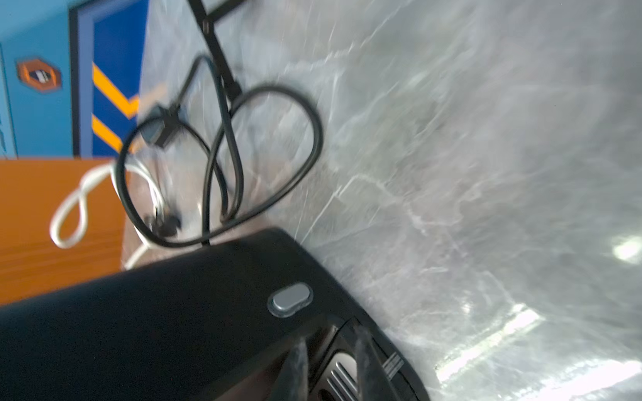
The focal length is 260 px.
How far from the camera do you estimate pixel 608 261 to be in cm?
10.4

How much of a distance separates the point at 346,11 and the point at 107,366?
0.768 ft

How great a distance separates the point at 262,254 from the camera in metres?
0.209

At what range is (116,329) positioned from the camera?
0.146 metres

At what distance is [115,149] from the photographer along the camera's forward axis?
531 mm

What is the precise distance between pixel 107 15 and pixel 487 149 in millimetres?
540

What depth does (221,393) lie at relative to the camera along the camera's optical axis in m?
0.127

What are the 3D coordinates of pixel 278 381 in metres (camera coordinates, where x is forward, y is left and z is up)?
(0.068, 0.011, -0.045)

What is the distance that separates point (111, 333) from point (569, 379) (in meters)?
0.232

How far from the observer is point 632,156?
97mm

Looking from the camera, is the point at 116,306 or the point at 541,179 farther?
the point at 116,306

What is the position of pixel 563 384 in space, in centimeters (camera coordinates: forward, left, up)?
(11.7, -11.6, -8.2)

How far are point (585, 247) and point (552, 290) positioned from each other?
0.023m

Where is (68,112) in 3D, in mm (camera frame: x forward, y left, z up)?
(450, 415, 135)

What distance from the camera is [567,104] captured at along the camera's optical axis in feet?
0.355

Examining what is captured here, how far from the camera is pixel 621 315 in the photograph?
0.102 meters

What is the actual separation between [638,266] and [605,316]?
2.3 centimetres

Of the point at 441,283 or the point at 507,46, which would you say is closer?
the point at 507,46

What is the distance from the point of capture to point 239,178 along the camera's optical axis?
0.234m

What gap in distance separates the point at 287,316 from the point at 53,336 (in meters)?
0.119

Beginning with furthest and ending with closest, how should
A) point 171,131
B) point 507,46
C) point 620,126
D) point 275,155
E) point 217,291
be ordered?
point 171,131 → point 275,155 → point 217,291 → point 507,46 → point 620,126

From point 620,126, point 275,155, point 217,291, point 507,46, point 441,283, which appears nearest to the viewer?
point 620,126

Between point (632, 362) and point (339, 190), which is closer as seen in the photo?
point (632, 362)
